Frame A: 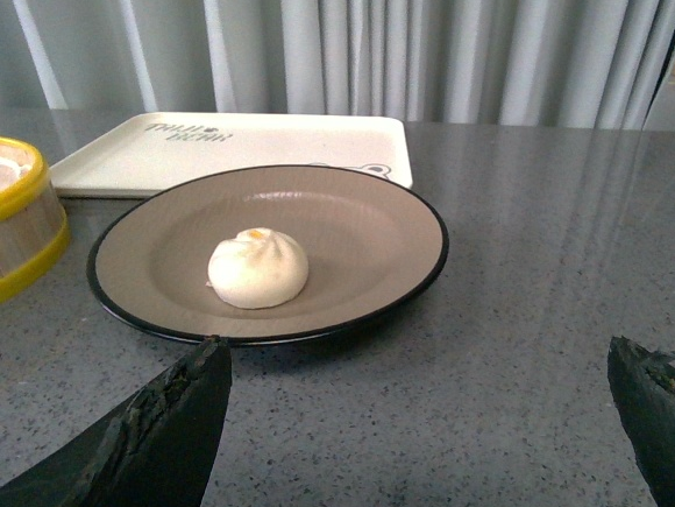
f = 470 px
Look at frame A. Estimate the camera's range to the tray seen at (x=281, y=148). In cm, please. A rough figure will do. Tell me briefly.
The distance between the lens and the tray seen at (x=281, y=148) is 59 centimeters.
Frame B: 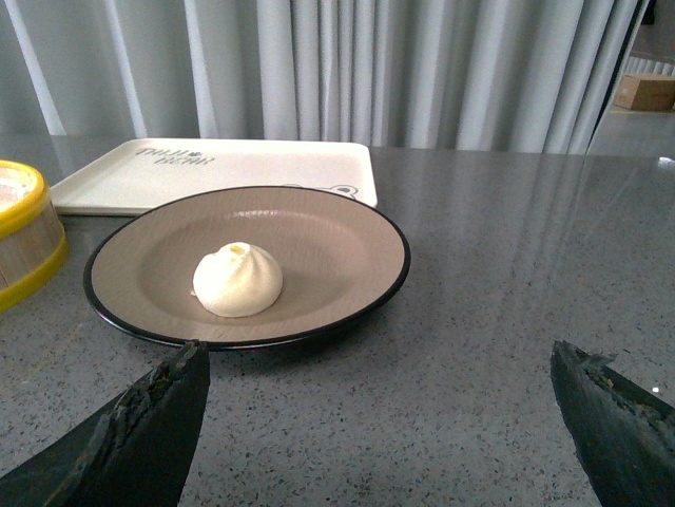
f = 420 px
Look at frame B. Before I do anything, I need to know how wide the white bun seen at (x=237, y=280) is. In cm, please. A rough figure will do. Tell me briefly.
To fit around the white bun seen at (x=237, y=280), the fingers should spread 6 centimeters.
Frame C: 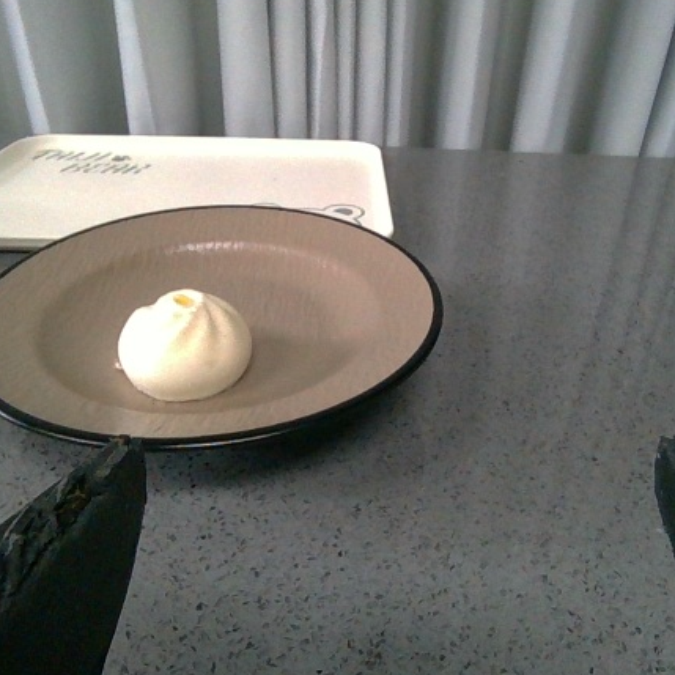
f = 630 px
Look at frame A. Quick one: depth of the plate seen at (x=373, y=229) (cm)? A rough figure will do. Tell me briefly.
From where the picture was taken, the plate seen at (x=373, y=229) is about 35 centimeters away.
